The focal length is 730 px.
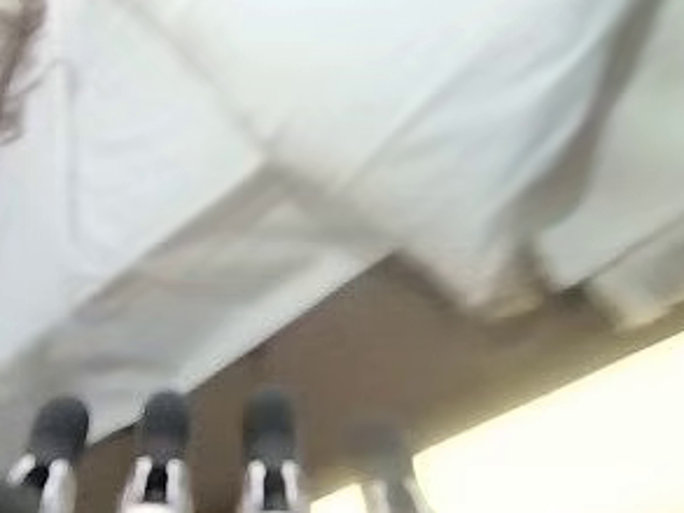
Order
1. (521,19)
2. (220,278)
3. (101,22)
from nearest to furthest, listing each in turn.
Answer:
(521,19) < (220,278) < (101,22)

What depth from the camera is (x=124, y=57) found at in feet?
3.48

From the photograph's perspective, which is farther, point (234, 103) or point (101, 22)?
point (101, 22)

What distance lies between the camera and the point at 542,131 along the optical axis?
1.912 feet

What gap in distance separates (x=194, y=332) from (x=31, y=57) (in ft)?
2.85

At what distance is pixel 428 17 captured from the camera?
596 millimetres

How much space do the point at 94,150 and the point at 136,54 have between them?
17.2cm

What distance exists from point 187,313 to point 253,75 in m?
0.28

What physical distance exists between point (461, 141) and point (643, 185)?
0.15m

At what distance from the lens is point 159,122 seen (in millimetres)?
883

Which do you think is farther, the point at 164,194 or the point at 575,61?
the point at 164,194

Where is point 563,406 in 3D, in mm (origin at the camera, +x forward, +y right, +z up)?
(747, 201, -143)

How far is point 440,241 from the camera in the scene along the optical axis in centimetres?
61.8

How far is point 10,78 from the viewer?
140.8 cm

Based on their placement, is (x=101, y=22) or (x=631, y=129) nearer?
(x=631, y=129)

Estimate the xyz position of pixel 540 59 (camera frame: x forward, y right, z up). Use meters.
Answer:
(0.572, 0.132, 0.137)

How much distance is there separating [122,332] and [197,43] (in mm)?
328

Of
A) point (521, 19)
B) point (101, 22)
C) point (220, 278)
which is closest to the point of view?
point (521, 19)

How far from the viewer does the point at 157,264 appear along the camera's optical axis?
779mm

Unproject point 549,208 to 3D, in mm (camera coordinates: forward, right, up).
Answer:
(630, 156, 36)

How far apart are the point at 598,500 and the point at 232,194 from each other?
1.576 feet

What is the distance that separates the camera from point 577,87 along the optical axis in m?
0.58

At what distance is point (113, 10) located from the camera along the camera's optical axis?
47.39 inches
